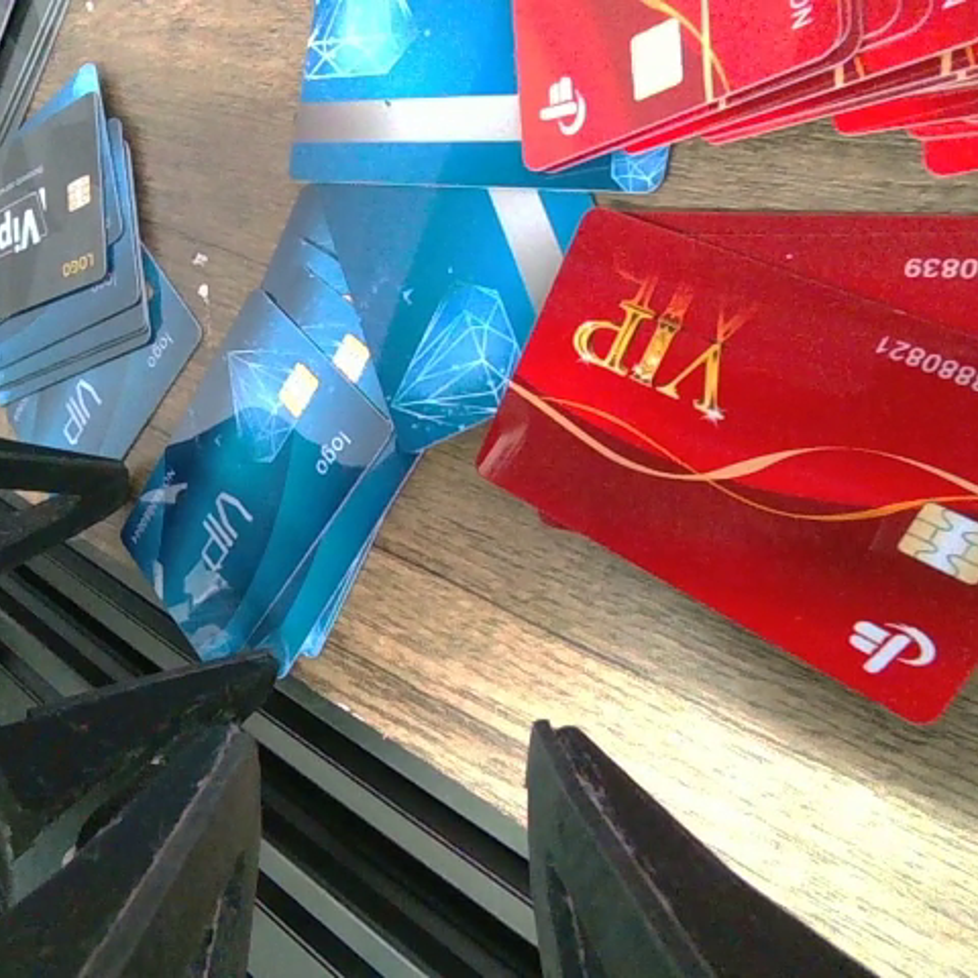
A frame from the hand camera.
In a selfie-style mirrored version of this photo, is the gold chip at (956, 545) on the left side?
Yes
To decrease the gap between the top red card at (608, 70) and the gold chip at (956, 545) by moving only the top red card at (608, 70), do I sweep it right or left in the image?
Right
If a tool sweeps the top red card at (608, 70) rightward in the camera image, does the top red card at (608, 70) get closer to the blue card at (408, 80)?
No
